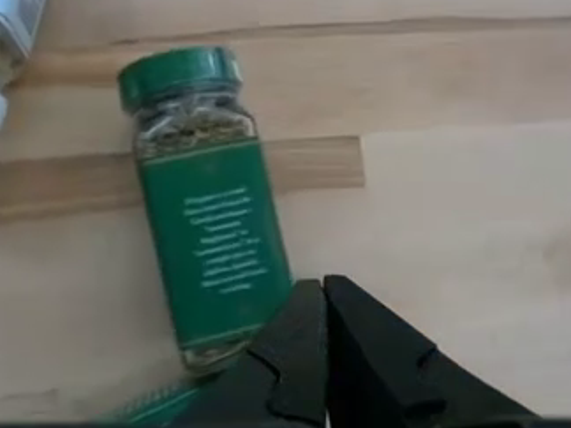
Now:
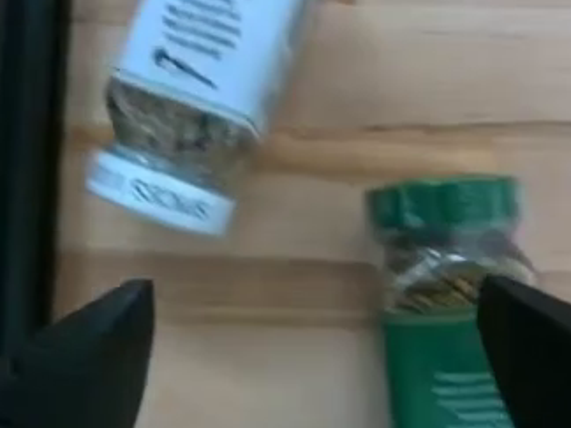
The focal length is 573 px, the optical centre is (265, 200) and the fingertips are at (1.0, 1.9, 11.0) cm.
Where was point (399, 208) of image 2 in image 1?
[140, 78]
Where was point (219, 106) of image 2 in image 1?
out of view
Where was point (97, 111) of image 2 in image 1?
out of view
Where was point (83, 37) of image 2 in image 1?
out of view
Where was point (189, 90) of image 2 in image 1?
out of view
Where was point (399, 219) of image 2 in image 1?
[141, 86]
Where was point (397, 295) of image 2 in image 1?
[149, 150]
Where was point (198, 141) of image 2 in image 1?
out of view
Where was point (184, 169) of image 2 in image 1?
out of view
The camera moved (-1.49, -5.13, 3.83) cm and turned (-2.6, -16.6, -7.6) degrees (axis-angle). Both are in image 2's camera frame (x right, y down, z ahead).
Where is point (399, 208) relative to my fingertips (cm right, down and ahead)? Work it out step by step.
In image 1: (140, 78)
Lens distortion: small
Without the rotation = (140, 78) rotated by (2.6, 16.6, 7.6) degrees = (326, 48)
Shift in y = 48 - 208 = -160 px
Pixels from centre = 48 - 200 = -152 px
Depth = (focal length * move down - pixels from centre * move ahead) / shift = (573 * (-5.13) - (-152) * 3.83) / (-160) = (-2939.49 - (-582.16)) / (-160) = -2357.33 / (-160) = 14.7 cm
Right of the camera = (x - centre x) * depth / focal length = (399 - 265) * 14.7 / 573 = 3.4 cm
Down from the camera = (y - centre y) * depth / focal length = (208 - 200) * 14.7 / 573 = 0.2 cm
From the fingertips = (right, down, depth) - fingertips = (3.4, 0.2, 14.7) - (1.0, 1.9, 11.0) = (2.4, -1.7, 3.7) cm
Would the fingertips close on that exact spot? no
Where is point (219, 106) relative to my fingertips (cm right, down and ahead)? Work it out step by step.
In image 1: out of view, so can't triangulate
Depth ≈ 15.0 cm
Right of the camera = (x - centre x) * depth / focal length = (219 - 265) * 15.0 / 573 = -1.2 cm
Down from the camera = (y - centre y) * depth / focal length = (106 - 200) * 15.0 / 573 = -2.5 cm
From the fingertips = (right, down, depth) - fingertips = (-1.2, -2.5, 15.0) - (1.0, 1.9, 11.0) = (-2.2, -4.4, 4.0) cm
Would the fingertips close on that exact spot? no
